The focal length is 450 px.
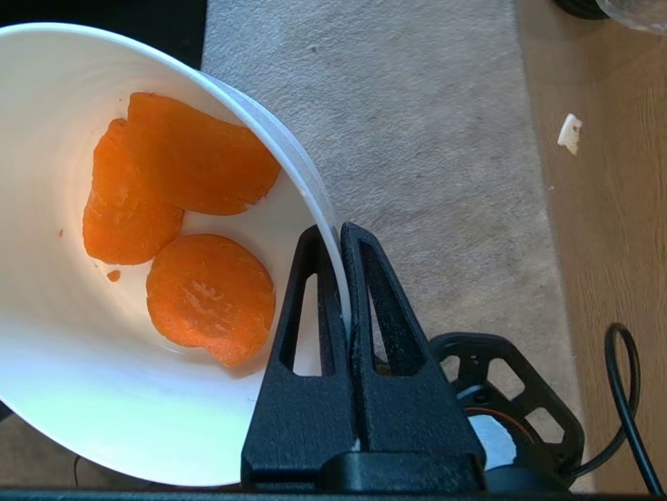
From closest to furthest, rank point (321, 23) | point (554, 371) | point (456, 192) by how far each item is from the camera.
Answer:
point (321, 23)
point (456, 192)
point (554, 371)

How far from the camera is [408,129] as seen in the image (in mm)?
773

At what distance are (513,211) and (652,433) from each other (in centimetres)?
64.1

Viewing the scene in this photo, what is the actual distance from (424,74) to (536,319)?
0.522m

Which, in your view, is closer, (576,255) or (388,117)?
(388,117)

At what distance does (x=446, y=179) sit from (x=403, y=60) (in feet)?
0.709

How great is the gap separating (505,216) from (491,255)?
7.8cm

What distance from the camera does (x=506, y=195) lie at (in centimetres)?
83.0

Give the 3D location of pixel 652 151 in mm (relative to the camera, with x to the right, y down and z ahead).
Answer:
(575, -179, 840)

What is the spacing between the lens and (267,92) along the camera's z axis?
724 millimetres

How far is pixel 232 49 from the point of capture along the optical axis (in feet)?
2.300

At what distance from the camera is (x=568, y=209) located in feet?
2.800

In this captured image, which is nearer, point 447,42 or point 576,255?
point 447,42

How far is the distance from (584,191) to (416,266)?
0.336 m

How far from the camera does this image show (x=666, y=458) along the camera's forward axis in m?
1.066

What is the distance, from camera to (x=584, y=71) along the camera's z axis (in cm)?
78.3

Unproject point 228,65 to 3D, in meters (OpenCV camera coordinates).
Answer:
(-0.170, -0.297, 0.706)

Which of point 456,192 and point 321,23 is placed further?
point 456,192

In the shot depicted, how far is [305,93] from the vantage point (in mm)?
734

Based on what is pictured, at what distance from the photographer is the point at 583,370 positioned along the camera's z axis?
967mm

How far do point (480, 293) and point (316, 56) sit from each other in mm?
527

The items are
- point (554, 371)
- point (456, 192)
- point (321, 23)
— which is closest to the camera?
point (321, 23)

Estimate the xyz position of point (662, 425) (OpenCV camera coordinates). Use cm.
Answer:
(73.3, 39.1, 103.7)
